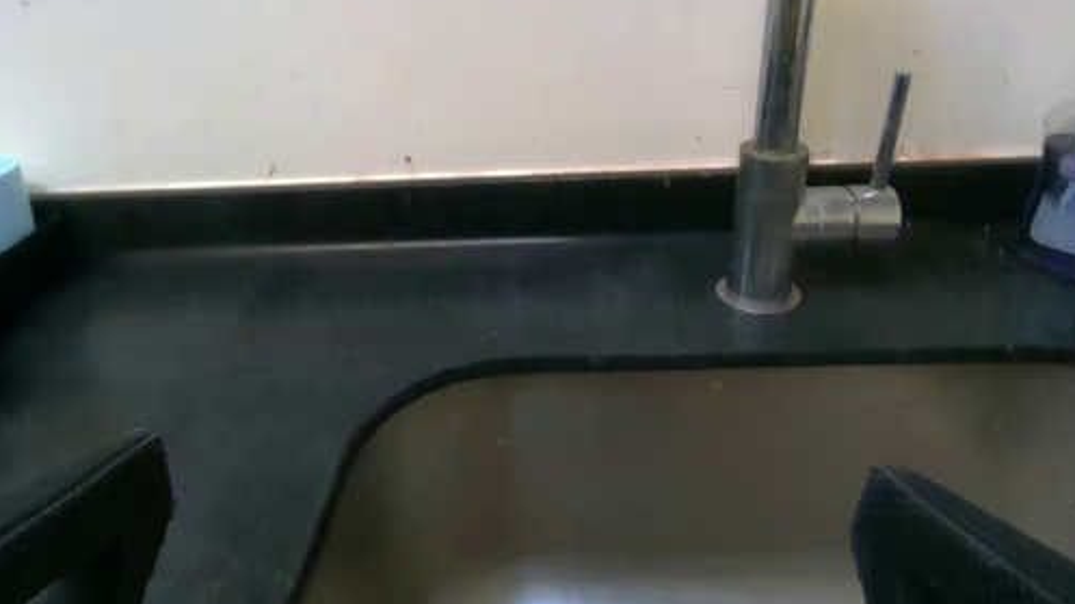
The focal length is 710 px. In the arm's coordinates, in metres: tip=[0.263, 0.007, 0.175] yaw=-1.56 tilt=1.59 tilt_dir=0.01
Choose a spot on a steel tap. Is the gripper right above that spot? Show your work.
Steel tap: pixel (781, 81)
Going straight down, the gripper lands: below the picture
Offset right in the picture ~ 0.134 m
Offset up in the picture ~ 0.302 m
Picture right, in the arm's axes = (cos(yaw), sin(yaw)) = (cos(-1.56), sin(-1.56)) = (0.011, -1.000)
Picture up, in the arm's axes = (-sin(yaw), cos(yaw)) = (1.000, 0.011)
Move = offset right * picture right + offset up * picture up = 0.134 * (0.011, -1.000) + 0.302 * (1.000, 0.011) = (0.303, -0.131) m
New position = tip + move = (0.263, 0.007) + (0.303, -0.131) = (0.566, -0.124) m
Length of the move = sqrt(0.303**2 + (-0.131)**2) = 0.330 m
Lined up (within 0.02 m)? 0.330 >= 0.02, so no
